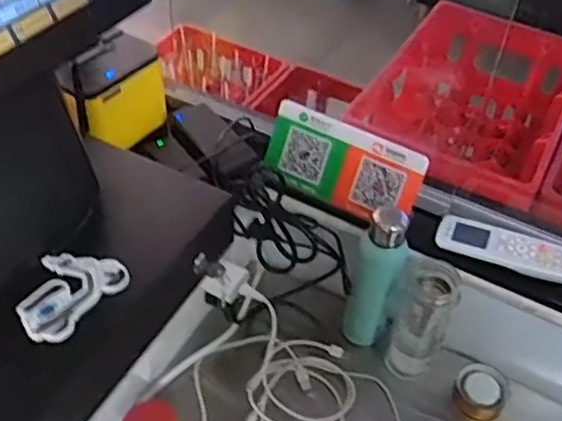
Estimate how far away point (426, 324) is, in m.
0.770
